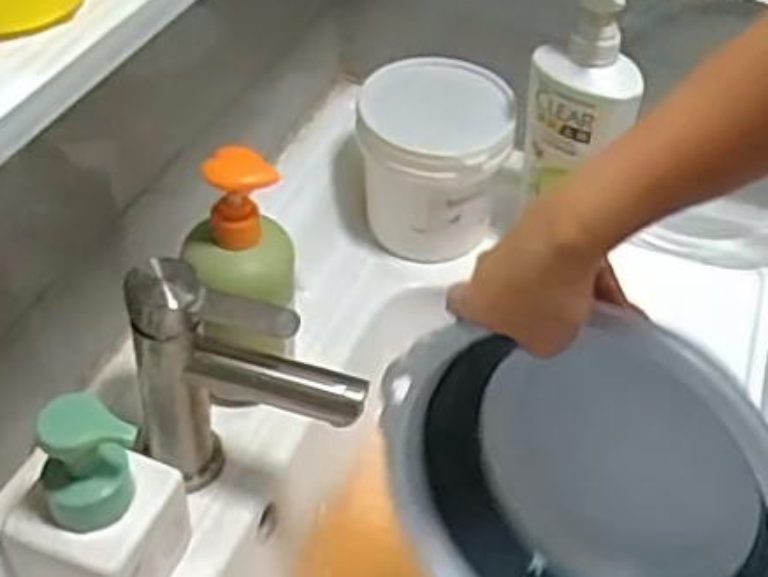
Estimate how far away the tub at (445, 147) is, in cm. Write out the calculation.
Opposite edges: (436, 56), (436, 263)
Real size ≈ 17.0 cm
Apparent size = 263 − 56 = 207 px
Focal length ≈ 980 px
Distance from the camera = focal length × real size / apparent size = 980 × 17.0 / 207 = 80.5 cm
